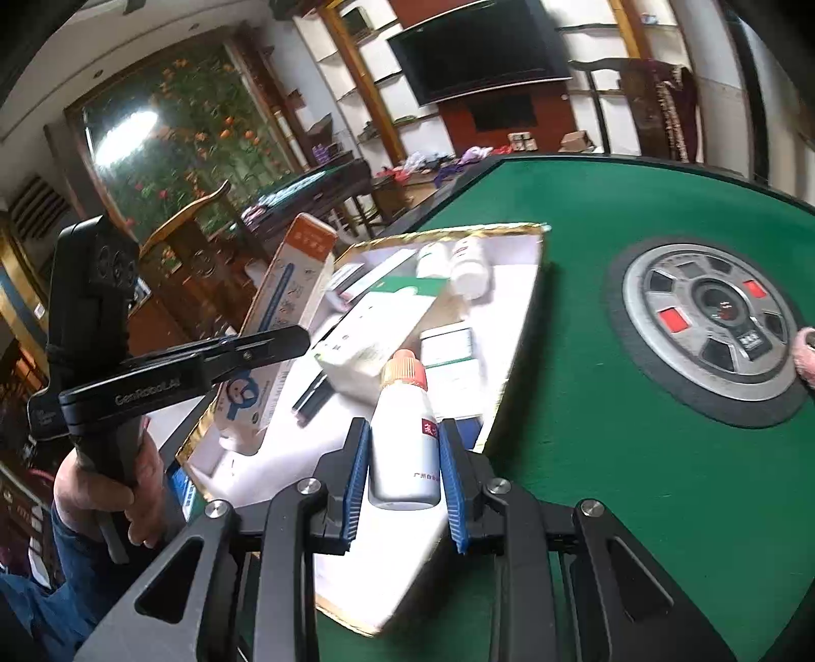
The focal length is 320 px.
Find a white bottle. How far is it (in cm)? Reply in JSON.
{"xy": [404, 443], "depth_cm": 10.5}
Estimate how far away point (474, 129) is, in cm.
198.2
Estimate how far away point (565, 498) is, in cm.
13.5
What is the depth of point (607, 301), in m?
0.214
